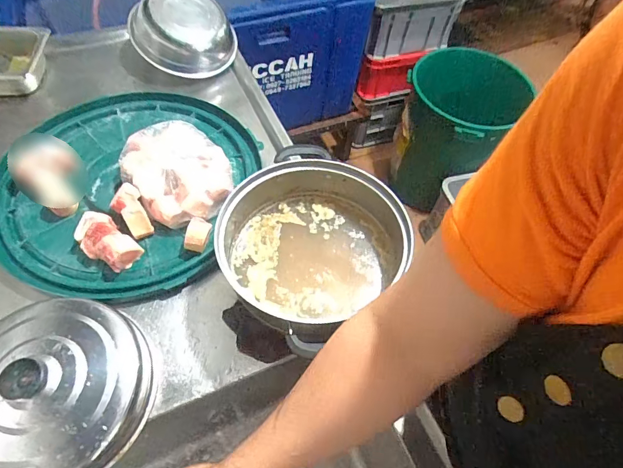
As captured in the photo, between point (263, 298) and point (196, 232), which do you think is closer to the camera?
point (263, 298)

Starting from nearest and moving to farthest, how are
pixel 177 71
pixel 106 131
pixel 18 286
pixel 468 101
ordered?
pixel 18 286, pixel 106 131, pixel 177 71, pixel 468 101

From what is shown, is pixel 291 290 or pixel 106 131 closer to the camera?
pixel 291 290

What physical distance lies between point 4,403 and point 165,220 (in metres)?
0.301

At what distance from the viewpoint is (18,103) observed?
84.7 cm

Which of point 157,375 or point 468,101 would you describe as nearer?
point 157,375

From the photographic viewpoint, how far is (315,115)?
66.65 inches

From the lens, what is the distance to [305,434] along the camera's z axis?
1.137ft

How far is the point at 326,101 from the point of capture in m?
1.647

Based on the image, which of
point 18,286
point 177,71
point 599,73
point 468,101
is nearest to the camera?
point 599,73

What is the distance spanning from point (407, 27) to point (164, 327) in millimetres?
1183

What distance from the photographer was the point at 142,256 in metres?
0.596

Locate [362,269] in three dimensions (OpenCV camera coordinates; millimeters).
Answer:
(72, 50, 538)

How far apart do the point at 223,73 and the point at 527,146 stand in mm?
816

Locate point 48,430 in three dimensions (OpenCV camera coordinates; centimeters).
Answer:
(-29.2, 21.8, 42.5)

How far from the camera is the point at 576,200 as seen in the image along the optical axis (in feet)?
0.640

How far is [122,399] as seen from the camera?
45.8 cm

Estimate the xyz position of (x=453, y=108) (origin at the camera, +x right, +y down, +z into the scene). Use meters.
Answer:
(0.440, -0.388, 1.200)

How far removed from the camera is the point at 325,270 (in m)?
0.546

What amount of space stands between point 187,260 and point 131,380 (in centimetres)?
18.4

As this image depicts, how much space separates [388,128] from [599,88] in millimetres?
1874

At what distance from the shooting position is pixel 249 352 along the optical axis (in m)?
0.539

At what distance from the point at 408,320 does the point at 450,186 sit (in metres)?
1.253
